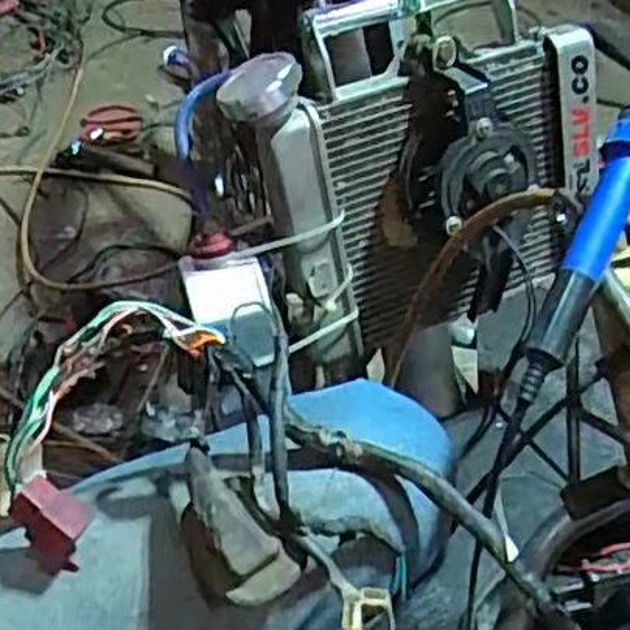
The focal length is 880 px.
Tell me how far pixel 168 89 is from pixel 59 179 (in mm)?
243

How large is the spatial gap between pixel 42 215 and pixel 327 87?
34.04 inches

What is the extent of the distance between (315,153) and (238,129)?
364 millimetres

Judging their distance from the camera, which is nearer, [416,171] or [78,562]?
[78,562]

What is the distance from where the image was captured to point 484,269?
0.568 m

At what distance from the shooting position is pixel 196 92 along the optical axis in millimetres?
580

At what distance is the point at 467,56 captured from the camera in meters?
0.540

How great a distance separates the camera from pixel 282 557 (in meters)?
0.357

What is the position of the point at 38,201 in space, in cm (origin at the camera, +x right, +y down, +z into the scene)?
(-41.3, -17.0, 131.1)

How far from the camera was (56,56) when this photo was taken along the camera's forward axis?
150.0 centimetres

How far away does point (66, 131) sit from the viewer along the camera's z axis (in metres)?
1.399

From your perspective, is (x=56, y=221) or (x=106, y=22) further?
(x=106, y=22)

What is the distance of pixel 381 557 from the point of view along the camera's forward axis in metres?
0.390

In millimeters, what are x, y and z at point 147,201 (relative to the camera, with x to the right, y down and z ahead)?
(-243, -164, 1265)

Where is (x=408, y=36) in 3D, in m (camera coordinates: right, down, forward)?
(0.060, -0.178, 0.550)

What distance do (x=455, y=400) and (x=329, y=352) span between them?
9.44 inches

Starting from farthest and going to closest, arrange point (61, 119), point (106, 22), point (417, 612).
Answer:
point (106, 22) → point (61, 119) → point (417, 612)

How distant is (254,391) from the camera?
38.8 cm

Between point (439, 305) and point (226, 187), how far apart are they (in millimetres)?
420

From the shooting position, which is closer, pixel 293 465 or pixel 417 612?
pixel 293 465

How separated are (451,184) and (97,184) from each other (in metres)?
0.885

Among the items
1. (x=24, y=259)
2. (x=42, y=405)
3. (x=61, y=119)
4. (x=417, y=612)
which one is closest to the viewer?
(x=42, y=405)

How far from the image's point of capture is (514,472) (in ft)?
2.231
